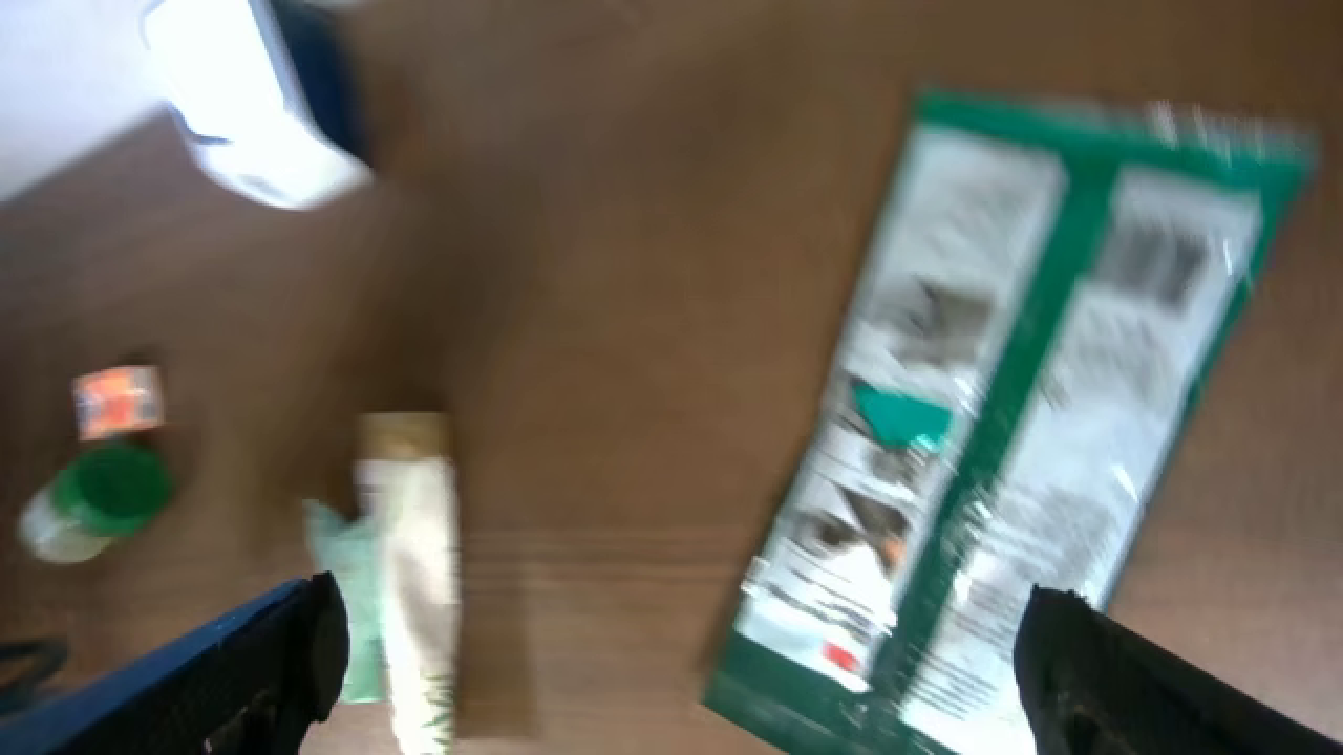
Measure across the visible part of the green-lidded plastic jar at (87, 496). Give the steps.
Physical size ≈ 6.3 cm
Edges: (66, 470), (121, 538)
Apparent size = √((121 - 66)² + (538 - 470)²) = 87 px
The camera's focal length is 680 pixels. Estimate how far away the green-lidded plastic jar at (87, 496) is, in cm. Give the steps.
Depth = focal length · physical size / apparent size = 680 · 6.3 / 87 = 49.2 cm
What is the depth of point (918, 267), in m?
0.302
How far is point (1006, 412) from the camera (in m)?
0.284
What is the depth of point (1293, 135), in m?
0.256
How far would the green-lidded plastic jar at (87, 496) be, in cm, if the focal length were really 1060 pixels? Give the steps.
Depth = focal length · physical size / apparent size = 1060 · 6.3 / 87 = 76.8 cm
